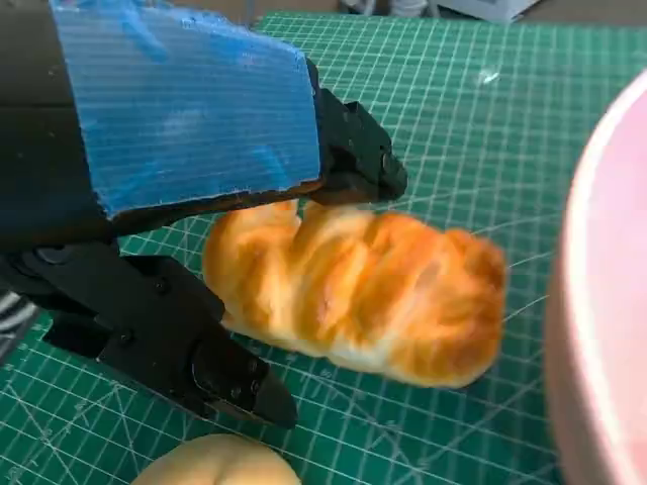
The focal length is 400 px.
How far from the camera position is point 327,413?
15.4 centimetres

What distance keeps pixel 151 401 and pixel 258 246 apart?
83mm

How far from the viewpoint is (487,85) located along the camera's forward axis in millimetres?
248

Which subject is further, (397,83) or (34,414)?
(397,83)

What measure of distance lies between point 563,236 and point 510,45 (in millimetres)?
244

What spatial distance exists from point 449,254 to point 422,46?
204 millimetres

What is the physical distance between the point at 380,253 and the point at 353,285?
0.050ft

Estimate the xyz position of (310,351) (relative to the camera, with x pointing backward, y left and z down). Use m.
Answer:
(-0.144, 0.004, 0.038)

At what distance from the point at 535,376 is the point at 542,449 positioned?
0.026 metres

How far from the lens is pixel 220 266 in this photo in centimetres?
15.0

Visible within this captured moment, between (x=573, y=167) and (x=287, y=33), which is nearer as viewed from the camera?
(x=573, y=167)

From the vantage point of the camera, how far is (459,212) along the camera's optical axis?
0.650ft

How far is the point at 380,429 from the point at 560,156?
169 millimetres

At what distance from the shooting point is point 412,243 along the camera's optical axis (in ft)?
0.456

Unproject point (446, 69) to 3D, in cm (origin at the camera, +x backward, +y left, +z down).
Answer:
(-26.2, -8.3, -11.7)

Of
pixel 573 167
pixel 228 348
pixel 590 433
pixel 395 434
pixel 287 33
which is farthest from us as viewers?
pixel 287 33

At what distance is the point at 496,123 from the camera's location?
22.9 cm

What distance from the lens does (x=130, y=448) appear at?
0.513ft

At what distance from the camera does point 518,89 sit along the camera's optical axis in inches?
9.55

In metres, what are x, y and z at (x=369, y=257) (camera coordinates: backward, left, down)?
(-0.140, -0.017, 0.004)

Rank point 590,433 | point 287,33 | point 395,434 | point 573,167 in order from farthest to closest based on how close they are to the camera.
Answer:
1. point 287,33
2. point 573,167
3. point 395,434
4. point 590,433

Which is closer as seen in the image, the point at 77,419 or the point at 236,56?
the point at 236,56

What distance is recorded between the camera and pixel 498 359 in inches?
6.17
